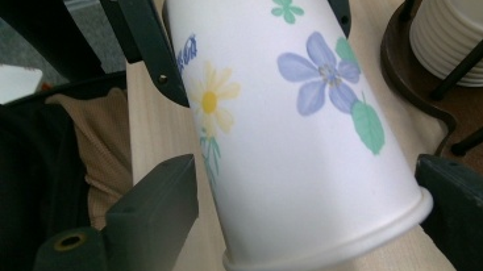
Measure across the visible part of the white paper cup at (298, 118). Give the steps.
True size: about 4.7 cm
Endpoints: (201, 142), (375, 100)
Size in the image = sqrt((375 - 201)^2 + (142 - 100)^2) = 179 px
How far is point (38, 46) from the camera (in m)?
0.367
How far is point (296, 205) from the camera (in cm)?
6.0
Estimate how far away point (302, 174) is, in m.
0.061
